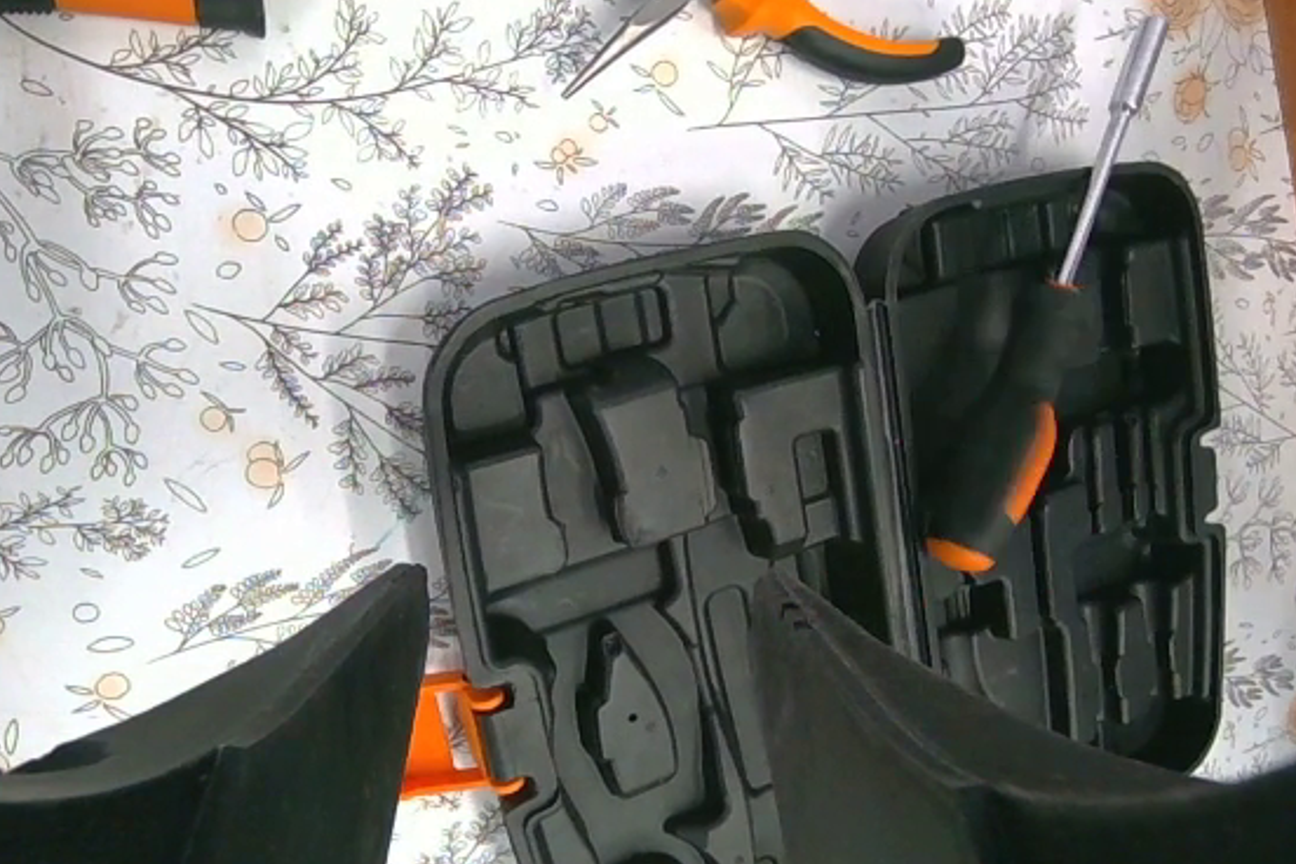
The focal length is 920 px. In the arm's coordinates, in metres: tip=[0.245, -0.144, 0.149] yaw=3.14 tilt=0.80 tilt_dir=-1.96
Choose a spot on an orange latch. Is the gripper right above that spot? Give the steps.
Orange latch: pixel (433, 773)
Spot straight below the gripper: (449, 484)
Offset right in the image ≈ -0.003 m
Offset up in the image ≈ -0.096 m
Image right, in the arm's axes = (cos(yaw), sin(yaw)) = (cos(3.14), sin(3.14)) = (-1.000, 0.002)
Image up, in the arm's axes = (-sin(yaw), cos(yaw)) = (-0.002, -1.000)
Move = offset right * image right + offset up * image up = -0.003 * (-1.000, 0.002) + (-0.096) * (-0.002, -1.000) = (0.003, 0.096) m
Goal = tip + move = (0.245, -0.144) + (0.003, 0.096) = (0.248, -0.048) m
Distance to move = sqrt(0.003^2 + 0.096^2) = 0.096 m
Lined up (within 0.02 m)? 0.096 >= 0.02, so no
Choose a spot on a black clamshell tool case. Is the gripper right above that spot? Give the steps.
Black clamshell tool case: pixel (667, 428)
Spot straight below the gripper: (449, 484)
Offset right in the image ≈ 0.066 m
Offset up in the image ≈ 0.013 m
Image right, in the arm's axes = (cos(yaw), sin(yaw)) = (cos(3.14), sin(3.14)) = (-1.000, 0.002)
Image up, in the arm's axes = (-sin(yaw), cos(yaw)) = (-0.002, -1.000)
Move = offset right * image right + offset up * image up = 0.066 * (-1.000, 0.002) + 0.013 * (-0.002, -1.000) = (-0.066, -0.013) m
Goal = tip + move = (0.245, -0.144) + (-0.066, -0.013) = (0.179, -0.157) m
Distance to move = sqrt((-0.066)^2 + (-0.013)^2) = 0.067 m
Lined up (within 0.02 m)? 0.067 >= 0.02, so no
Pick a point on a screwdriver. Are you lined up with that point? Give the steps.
Screwdriver: pixel (987, 487)
Spot straight below the gripper: (449, 484)
Offset right in the image ≈ 0.189 m
Offset up in the image ≈ -0.012 m
Image right, in the arm's axes = (cos(yaw), sin(yaw)) = (cos(3.14), sin(3.14)) = (-1.000, 0.002)
Image up, in the arm's axes = (-sin(yaw), cos(yaw)) = (-0.002, -1.000)
Move = offset right * image right + offset up * image up = 0.189 * (-1.000, 0.002) + (-0.012) * (-0.002, -1.000) = (-0.189, 0.012) m
Goal = tip + move = (0.245, -0.144) + (-0.189, 0.012) = (0.056, -0.132) m
Distance to move = sqrt((-0.189)^2 + 0.012^2) = 0.189 m
Lined up (within 0.02 m)? 0.189 >= 0.02, so no
